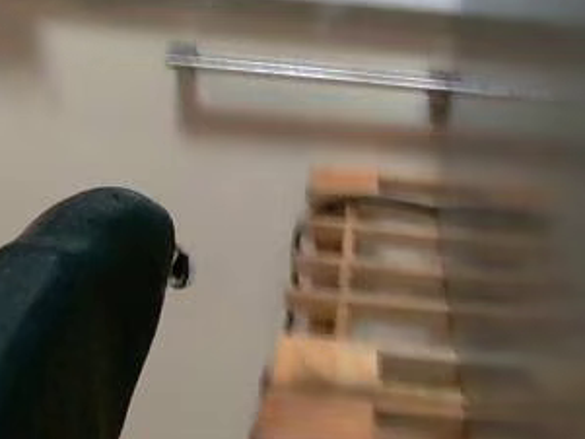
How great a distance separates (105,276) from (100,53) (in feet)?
1.70

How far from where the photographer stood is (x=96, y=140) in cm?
60.3

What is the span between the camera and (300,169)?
0.60 meters

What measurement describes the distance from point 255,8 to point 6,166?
234 millimetres

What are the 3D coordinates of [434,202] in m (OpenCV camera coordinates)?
(0.101, -0.012, 0.550)

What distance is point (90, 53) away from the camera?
0.57 m

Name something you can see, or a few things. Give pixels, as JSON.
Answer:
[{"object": "wooden rack", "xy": [370, 436]}]

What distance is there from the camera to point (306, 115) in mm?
577

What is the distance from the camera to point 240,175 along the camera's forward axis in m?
0.60

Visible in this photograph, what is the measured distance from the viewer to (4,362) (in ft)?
0.21

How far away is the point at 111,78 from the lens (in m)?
0.58

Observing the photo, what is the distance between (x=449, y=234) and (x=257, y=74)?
18.1 cm

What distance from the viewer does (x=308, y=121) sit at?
579mm

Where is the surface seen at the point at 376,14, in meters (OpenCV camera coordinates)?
(0.058, -0.144, 0.534)
